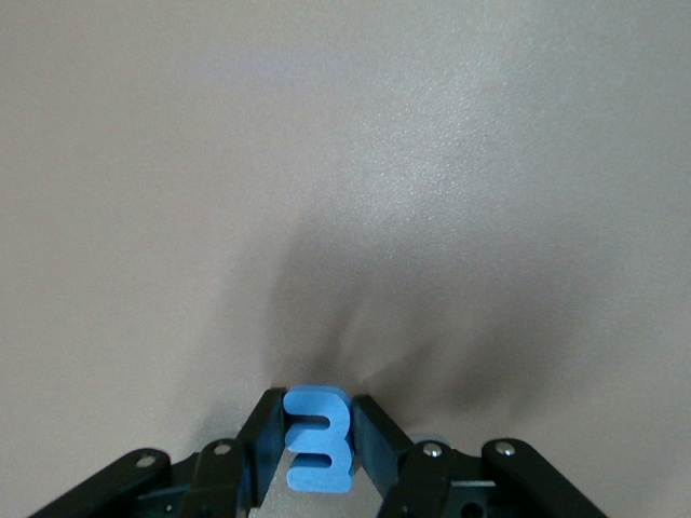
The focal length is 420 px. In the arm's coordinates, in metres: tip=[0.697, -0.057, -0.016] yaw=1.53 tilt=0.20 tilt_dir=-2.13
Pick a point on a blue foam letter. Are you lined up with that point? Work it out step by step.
Blue foam letter: at (316, 441)
Where the gripper would land: (320, 412)
Offset right in the image ≈ 0.003 m
Offset up in the image ≈ -0.003 m
Image right, in the arm's axes = (cos(yaw), sin(yaw)) = (cos(1.53), sin(1.53)) = (0.041, 0.999)
Image up, in the arm's axes = (-sin(yaw), cos(yaw)) = (-0.999, 0.041)
Move = offset right × image right + offset up × image up = 0.003 × (0.041, 0.999) + (-0.003) × (-0.999, 0.041) = (0.003, 0.003) m
New position = tip + move = (0.697, -0.057) + (0.003, 0.003) = (0.700, -0.054) m
Distance to move = √(0.003² + 0.003²) = 0.004 m
Lined up (within 0.02 m)? 0.004 < 0.02, so yes
